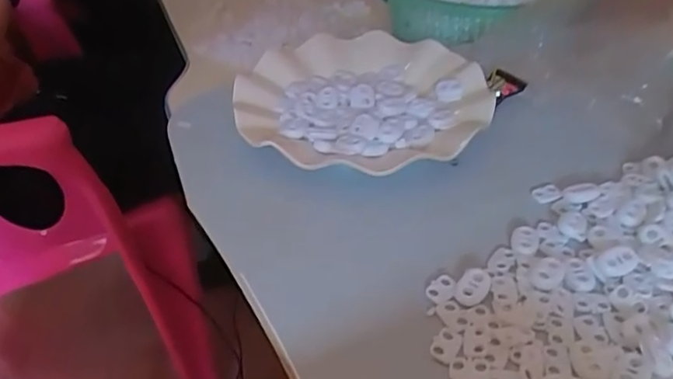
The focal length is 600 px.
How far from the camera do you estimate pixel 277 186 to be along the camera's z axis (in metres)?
0.418

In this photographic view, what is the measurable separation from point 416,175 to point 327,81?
13.0cm

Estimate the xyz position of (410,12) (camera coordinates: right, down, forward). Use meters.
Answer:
(0.078, -0.186, 0.630)

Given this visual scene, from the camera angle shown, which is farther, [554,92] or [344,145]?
[554,92]

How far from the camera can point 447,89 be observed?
0.441 meters

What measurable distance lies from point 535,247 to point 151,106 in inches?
32.95

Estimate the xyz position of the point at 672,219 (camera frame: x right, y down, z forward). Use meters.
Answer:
(0.188, 0.017, 0.337)

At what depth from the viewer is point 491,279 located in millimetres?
314

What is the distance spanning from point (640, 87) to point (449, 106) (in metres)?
0.133

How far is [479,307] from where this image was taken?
0.303 metres

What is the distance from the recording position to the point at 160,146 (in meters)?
1.037

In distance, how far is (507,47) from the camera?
49.1 cm

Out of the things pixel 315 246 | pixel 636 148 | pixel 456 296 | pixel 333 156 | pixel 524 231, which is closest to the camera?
pixel 456 296

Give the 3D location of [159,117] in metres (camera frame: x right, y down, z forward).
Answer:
(-0.295, -0.120, 1.005)

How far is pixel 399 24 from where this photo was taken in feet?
2.201

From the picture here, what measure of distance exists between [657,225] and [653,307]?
0.197ft

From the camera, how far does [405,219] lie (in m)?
0.431

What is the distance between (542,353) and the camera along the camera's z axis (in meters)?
0.279

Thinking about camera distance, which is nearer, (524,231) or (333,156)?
(524,231)

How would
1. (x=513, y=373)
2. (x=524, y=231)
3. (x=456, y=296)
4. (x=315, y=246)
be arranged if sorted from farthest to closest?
1. (x=315, y=246)
2. (x=524, y=231)
3. (x=456, y=296)
4. (x=513, y=373)

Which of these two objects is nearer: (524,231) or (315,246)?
(524,231)

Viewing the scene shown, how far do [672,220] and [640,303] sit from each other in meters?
0.068

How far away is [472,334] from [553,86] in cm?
23.4
